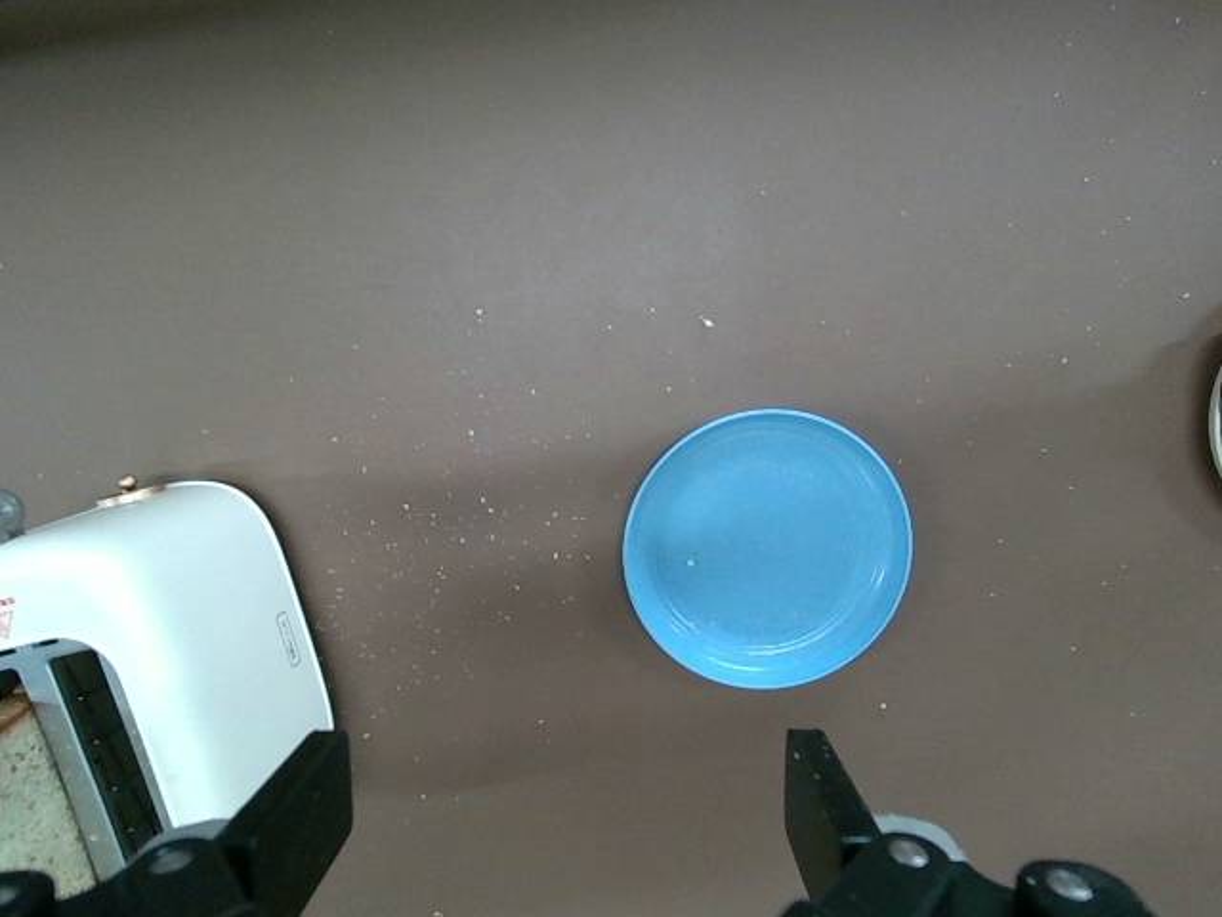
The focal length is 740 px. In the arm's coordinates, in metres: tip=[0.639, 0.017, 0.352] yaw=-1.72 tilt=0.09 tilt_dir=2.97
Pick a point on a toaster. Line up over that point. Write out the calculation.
Toaster: pixel (155, 631)
Going straight down, the gripper lands at: (603, 462)
Gap right in the picture ≈ -0.226 m
Gap up in the picture ≈ -0.055 m
Picture right, in the arm's axes = (cos(yaw), sin(yaw)) = (cos(-1.72), sin(-1.72)) = (-0.149, -0.989)
Picture up, in the arm's axes = (-sin(yaw), cos(yaw)) = (0.989, -0.149)
Move = gap right × picture right + gap up × picture up = -0.226 × (-0.149, -0.989) + (-0.055) × (0.989, -0.149) = (-0.021, 0.232) m
Target = tip + move = (0.639, 0.017) + (-0.021, 0.232) = (0.618, 0.249) m
Distance to move = √((-0.021)² + 0.232²) = 0.233 m
Lined up already (within 0.02 m)? 0.233 ≥ 0.02, so no
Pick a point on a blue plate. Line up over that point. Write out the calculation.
Blue plate: pixel (770, 526)
Going straight down, the gripper lands at: (603, 462)
Gap right in the picture ≈ 0.116 m
Gap up in the picture ≈ -0.046 m
Picture right, in the arm's axes = (cos(yaw), sin(yaw)) = (cos(-1.72), sin(-1.72)) = (-0.149, -0.989)
Picture up, in the arm's axes = (-sin(yaw), cos(yaw)) = (0.989, -0.149)
Move = gap right × picture right + gap up × picture up = 0.116 × (-0.149, -0.989) + (-0.046) × (0.989, -0.149) = (-0.063, -0.108) m
Target = tip + move = (0.639, 0.017) + (-0.063, -0.108) = (0.576, -0.091) m
Distance to move = √((-0.063)² + (-0.108)²) = 0.125 m
Lined up already (within 0.02 m)? 0.125 ≥ 0.02, so no
